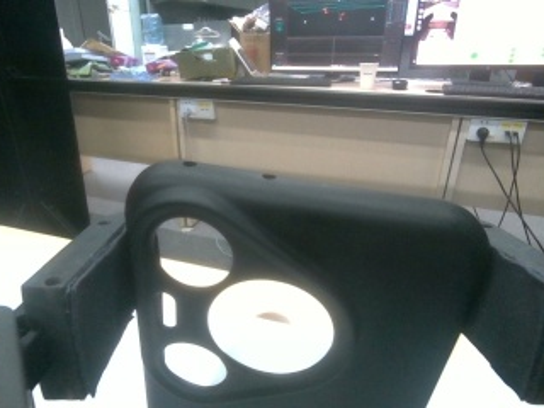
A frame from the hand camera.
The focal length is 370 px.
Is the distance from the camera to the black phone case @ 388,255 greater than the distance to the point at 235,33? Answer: No
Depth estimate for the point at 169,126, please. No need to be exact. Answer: About 1.71 m
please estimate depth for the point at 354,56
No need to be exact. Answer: About 1.72 m
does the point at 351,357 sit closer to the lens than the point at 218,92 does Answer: Yes
